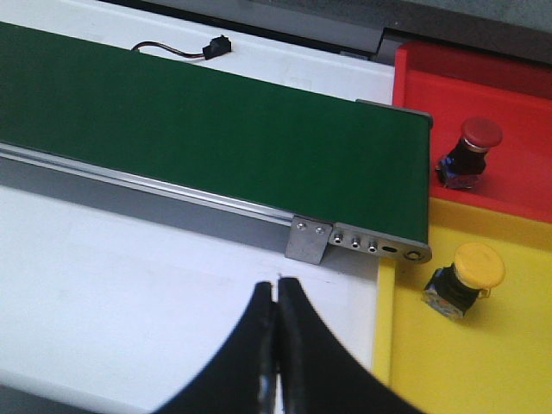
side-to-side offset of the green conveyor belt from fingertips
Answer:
left by 5.6 centimetres
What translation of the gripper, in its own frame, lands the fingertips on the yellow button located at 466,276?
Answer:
right by 13.9 centimetres, then down by 9.6 centimetres, then forward by 18.1 centimetres
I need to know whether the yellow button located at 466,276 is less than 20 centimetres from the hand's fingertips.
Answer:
no
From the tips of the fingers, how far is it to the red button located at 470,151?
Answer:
approximately 35.6 centimetres
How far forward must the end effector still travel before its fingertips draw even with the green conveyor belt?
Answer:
approximately 27.7 centimetres
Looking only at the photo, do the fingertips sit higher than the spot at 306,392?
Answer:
yes
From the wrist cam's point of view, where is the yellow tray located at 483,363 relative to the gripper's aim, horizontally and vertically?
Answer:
right by 16.9 centimetres, then down by 18.2 centimetres
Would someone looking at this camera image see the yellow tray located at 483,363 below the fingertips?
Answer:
yes
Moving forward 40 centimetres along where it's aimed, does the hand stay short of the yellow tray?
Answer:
no
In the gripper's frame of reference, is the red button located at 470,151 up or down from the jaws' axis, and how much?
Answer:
down by 3.2 centimetres
